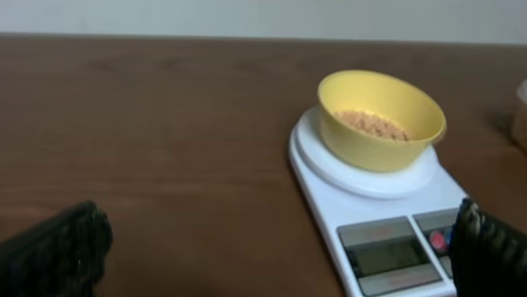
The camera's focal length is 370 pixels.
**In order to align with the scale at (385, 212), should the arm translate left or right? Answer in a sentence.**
In the photo, the scale at (385, 212) is found to the right of the gripper.

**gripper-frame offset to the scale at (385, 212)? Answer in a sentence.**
Using the gripper's own axes, the move from the fingertips to the scale at (385, 212) is 85 mm to the right, 148 mm down and 162 mm forward.

